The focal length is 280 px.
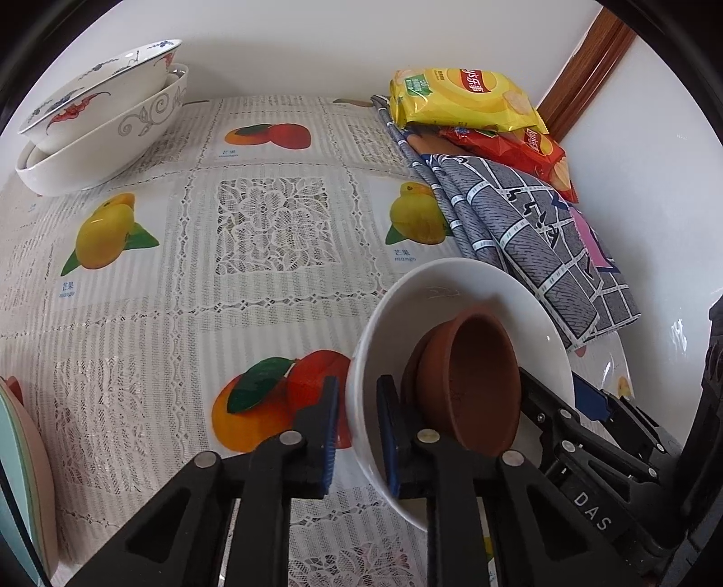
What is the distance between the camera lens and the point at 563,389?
11.7cm

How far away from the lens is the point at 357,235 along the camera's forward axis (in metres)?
0.19

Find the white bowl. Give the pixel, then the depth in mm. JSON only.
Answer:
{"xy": [520, 289], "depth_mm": 126}

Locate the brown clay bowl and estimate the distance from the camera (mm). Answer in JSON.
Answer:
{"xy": [479, 379], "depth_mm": 125}

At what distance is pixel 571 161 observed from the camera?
357mm

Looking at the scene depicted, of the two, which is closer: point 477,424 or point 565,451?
point 565,451

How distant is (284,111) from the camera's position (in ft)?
0.80

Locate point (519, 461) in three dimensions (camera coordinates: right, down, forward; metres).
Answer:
(0.048, 0.043, 0.063)

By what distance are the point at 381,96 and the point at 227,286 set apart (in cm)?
33.4

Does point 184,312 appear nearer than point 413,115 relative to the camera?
Yes

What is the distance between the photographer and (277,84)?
0.26 m

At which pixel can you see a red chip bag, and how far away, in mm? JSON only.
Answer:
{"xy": [520, 149], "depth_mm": 257}

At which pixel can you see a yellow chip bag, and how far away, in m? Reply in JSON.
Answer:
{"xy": [466, 100], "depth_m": 0.218}

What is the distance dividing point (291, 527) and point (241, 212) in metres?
0.19

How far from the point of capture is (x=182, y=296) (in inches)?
5.43

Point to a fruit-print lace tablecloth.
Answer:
[253, 226]

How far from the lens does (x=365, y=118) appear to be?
0.27 m

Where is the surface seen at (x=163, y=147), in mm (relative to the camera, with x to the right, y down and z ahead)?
(-184, -160, 181)

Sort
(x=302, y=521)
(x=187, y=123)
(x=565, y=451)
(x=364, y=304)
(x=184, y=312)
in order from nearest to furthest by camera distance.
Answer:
(x=565, y=451)
(x=302, y=521)
(x=184, y=312)
(x=364, y=304)
(x=187, y=123)

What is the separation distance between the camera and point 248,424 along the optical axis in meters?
0.12

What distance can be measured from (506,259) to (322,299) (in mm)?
132

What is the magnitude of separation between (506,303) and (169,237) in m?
0.21
